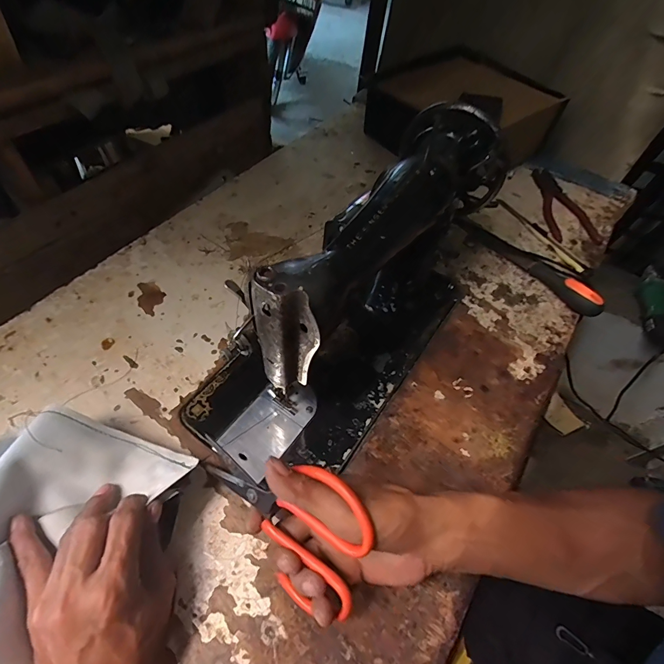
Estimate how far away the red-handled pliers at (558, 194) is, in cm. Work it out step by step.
Edges: (547, 170), (594, 243)
Actual size across the view ≈ 15.7 cm
Size in pixels = √((594 - 547)² + (243 - 170)²) = 87 px
Focal length ≈ 380 px
Distance = focal length × actual size / size in pixels = 380 × 15.7 / 87 = 68.6 cm
